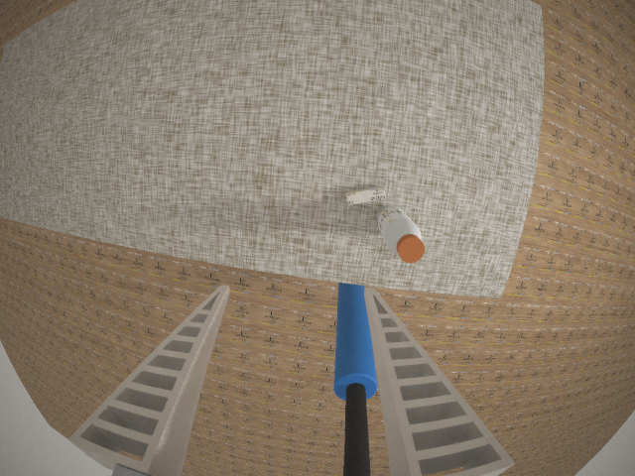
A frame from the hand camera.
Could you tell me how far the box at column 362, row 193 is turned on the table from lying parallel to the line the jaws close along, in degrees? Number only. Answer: 12
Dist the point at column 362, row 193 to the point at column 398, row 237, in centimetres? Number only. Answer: 11.6
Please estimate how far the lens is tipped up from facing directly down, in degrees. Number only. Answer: 18
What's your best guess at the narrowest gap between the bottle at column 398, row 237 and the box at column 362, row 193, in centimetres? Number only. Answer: 1.5
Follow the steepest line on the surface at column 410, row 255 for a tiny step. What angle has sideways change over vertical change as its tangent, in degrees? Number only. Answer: 90
